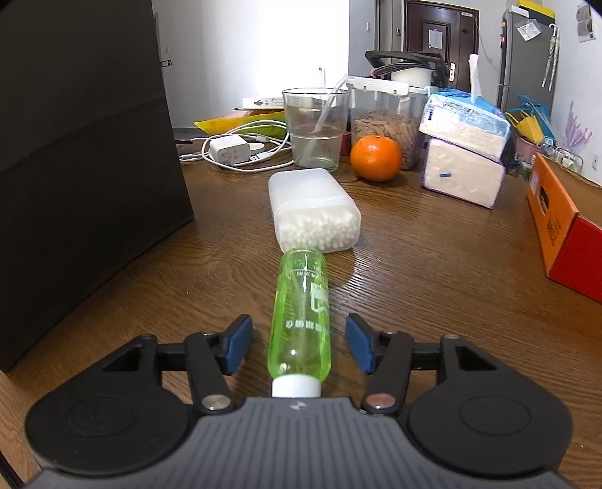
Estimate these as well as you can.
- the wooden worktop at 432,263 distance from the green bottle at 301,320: 13.9 centimetres.
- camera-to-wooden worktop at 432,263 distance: 21.3 centimetres.
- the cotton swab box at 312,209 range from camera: 21.0 centimetres.
